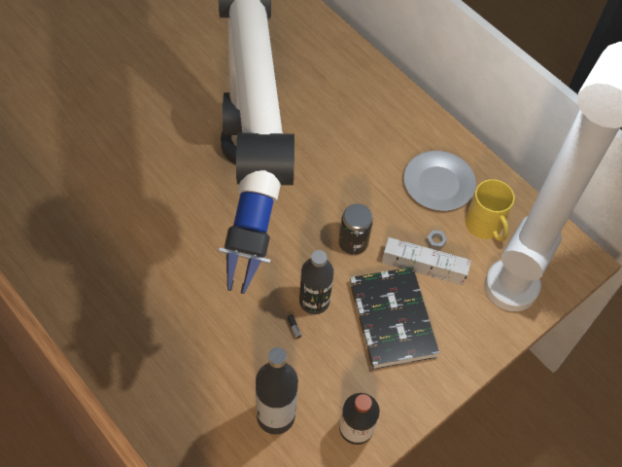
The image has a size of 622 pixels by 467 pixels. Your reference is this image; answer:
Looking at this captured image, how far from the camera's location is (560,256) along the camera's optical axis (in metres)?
1.93

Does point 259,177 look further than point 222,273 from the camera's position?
No

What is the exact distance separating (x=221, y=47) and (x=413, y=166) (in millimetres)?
586

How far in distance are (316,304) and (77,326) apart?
492 mm

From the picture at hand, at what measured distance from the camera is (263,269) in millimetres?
1878

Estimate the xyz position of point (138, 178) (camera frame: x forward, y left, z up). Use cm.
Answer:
(198.2, 39.1, 12.5)

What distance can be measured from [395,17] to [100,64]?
2.424 ft

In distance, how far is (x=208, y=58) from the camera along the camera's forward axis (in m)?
2.17

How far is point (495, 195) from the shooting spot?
192.8 cm

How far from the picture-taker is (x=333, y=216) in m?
1.95

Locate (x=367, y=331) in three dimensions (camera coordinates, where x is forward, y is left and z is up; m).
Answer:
(1.788, -0.116, -0.200)

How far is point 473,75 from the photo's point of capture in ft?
6.77

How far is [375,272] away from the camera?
1.89 m

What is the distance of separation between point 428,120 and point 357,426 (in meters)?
0.83

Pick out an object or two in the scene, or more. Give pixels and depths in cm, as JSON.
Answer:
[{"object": "jar", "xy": [356, 229], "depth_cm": 181.1}, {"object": "nut", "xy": [436, 235], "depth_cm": 192.8}]

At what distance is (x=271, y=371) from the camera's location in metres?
1.48

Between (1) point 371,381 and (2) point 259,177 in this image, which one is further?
(1) point 371,381

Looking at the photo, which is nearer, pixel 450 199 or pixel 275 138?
pixel 275 138
